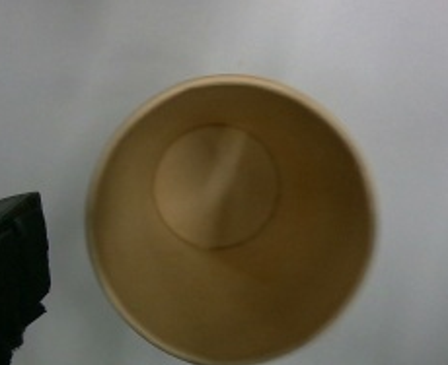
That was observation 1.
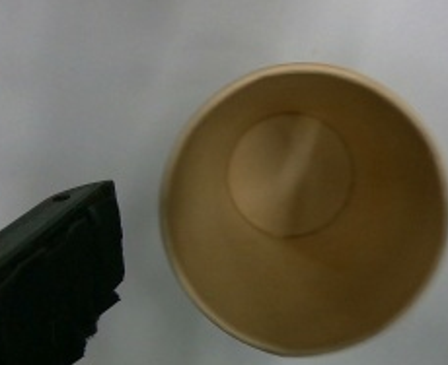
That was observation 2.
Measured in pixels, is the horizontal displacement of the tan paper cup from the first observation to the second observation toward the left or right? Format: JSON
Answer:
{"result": "right"}
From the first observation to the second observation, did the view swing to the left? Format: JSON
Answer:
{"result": "yes"}
